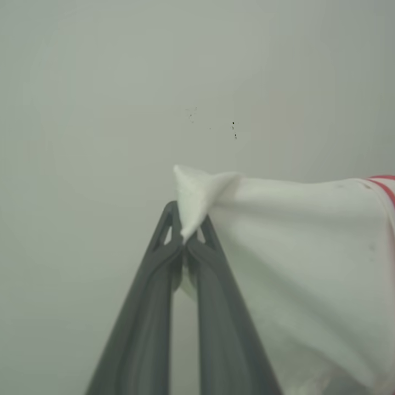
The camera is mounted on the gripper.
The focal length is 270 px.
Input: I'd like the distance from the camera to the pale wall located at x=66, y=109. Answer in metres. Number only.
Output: 0.492
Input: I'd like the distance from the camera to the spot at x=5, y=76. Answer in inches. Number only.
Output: 18.1
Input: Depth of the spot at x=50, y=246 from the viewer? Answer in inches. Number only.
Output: 20.5
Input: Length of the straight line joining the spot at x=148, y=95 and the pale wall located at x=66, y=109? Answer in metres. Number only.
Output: 0.154
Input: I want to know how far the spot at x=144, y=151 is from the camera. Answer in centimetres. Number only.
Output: 52.5
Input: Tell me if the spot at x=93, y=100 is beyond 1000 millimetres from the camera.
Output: no
